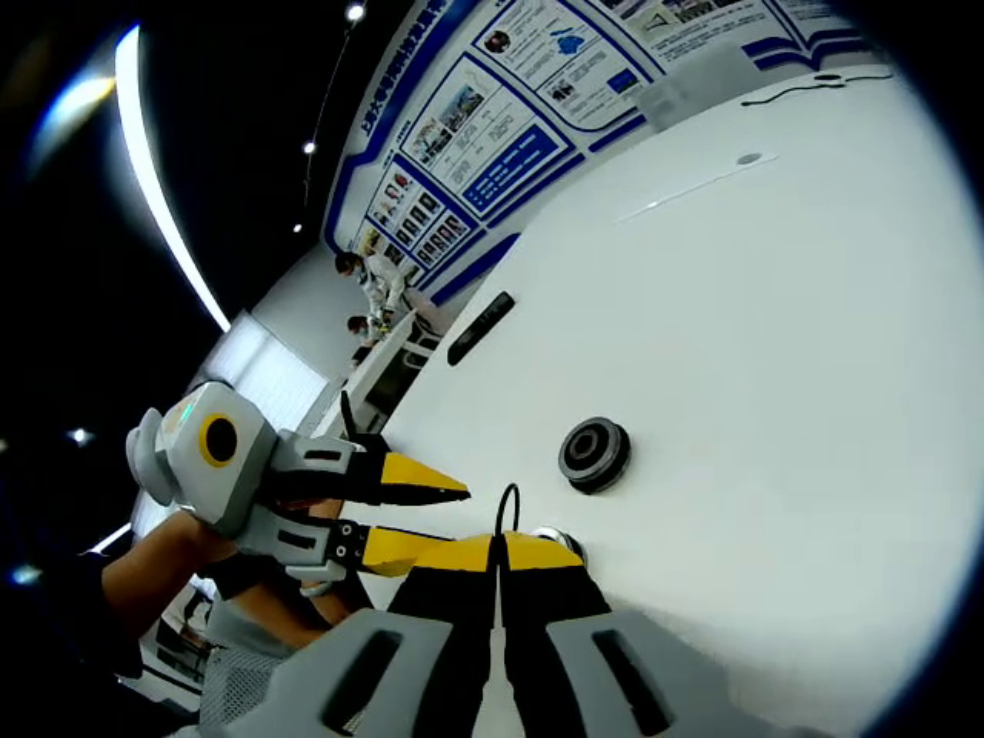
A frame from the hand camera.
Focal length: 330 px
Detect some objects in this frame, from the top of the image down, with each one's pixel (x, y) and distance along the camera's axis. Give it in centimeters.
black remote control: [503, 302]; 53.7 cm
black metal pulley: [595, 452]; 17.3 cm
silver metal ring: [554, 534]; 15.6 cm

